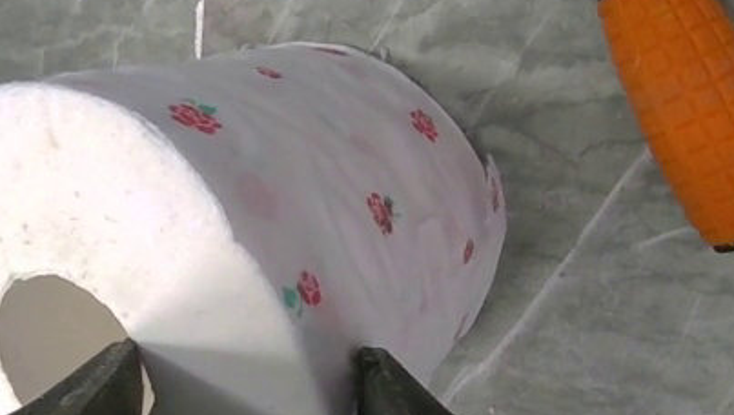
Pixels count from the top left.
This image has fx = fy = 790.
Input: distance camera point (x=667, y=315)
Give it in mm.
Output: About 217 mm
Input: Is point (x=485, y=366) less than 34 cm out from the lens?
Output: Yes
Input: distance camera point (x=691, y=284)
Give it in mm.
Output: About 212 mm
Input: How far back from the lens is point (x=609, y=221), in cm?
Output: About 21.6 cm
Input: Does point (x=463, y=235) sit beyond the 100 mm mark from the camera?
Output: Yes
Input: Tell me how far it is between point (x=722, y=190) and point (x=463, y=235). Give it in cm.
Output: About 5.6 cm
